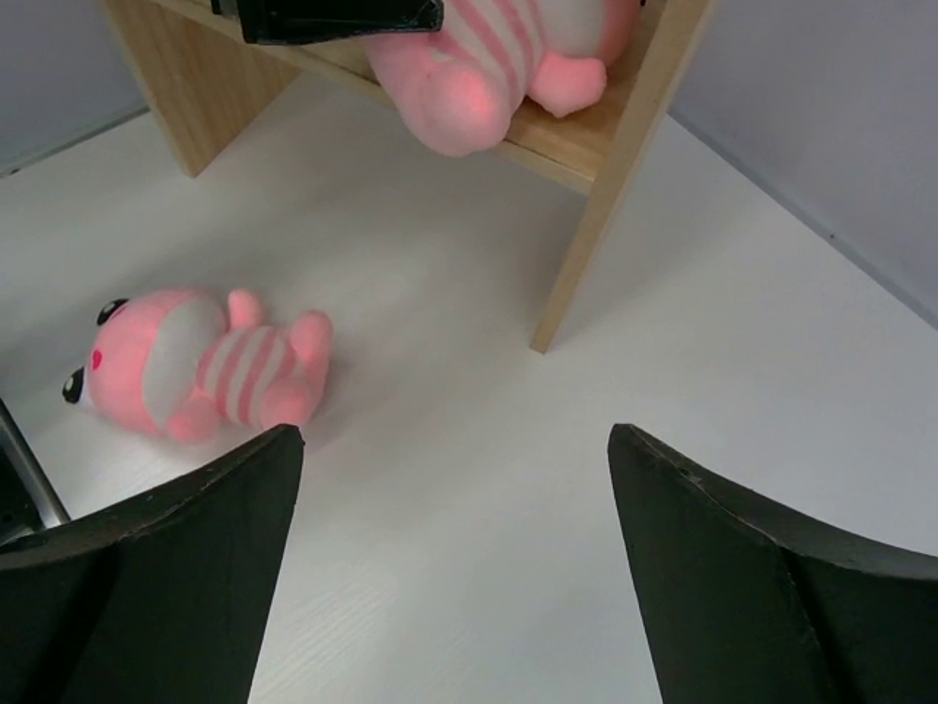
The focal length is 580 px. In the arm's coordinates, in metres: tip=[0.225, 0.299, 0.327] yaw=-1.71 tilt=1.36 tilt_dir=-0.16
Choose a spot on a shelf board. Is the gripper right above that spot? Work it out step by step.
Shelf board: at (564, 150)
Spot straight below the gripper: (423, 580)
Offset right in the picture ≈ 0.068 m
Offset up in the picture ≈ 0.207 m
Picture right, in the arm's axes = (cos(yaw), sin(yaw)) = (cos(-1.71), sin(-1.71)) = (-0.139, -0.990)
Picture up, in the arm's axes = (-sin(yaw), cos(yaw)) = (0.990, -0.139)
Move = offset right * picture right + offset up * picture up = 0.068 * (-0.139, -0.990) + 0.207 * (0.990, -0.139) = (0.195, -0.096) m
Target = tip + move = (0.225, 0.299) + (0.195, -0.096) = (0.420, 0.203) m
Distance to move = sqrt(0.195^2 + (-0.096)^2) = 0.217 m
Lined up (within 0.02 m)? 0.217 >= 0.02, so no
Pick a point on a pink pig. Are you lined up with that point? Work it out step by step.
Pink pig: at (173, 367)
Spot straight below the gripper: (423, 580)
Offset right in the picture ≈ -0.183 m
Offset up in the picture ≈ 0.130 m
Picture right, in the arm's axes = (cos(yaw), sin(yaw)) = (cos(-1.71), sin(-1.71)) = (-0.139, -0.990)
Picture up, in the arm's axes = (-sin(yaw), cos(yaw)) = (0.990, -0.139)
Move = offset right * picture right + offset up * picture up = -0.183 * (-0.139, -0.990) + 0.130 * (0.990, -0.139) = (0.154, 0.163) m
Target = tip + move = (0.225, 0.299) + (0.154, 0.163) = (0.379, 0.462) m
Distance to move = sqrt(0.154^2 + 0.163^2) = 0.224 m
Lined up (within 0.02 m)? 0.224 >= 0.02, so no
